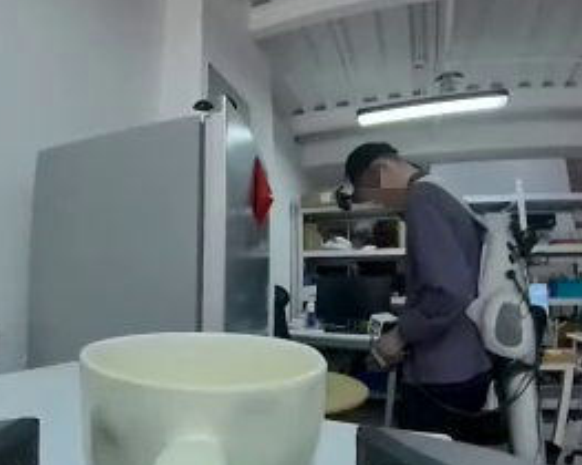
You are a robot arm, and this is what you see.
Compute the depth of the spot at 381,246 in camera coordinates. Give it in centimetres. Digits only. 330.7
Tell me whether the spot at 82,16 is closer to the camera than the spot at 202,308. No
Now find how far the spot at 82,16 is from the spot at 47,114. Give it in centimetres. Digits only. 47.7
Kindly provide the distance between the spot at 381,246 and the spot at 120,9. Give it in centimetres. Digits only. 284.3
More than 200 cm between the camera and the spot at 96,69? No
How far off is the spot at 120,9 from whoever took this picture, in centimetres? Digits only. 120.3
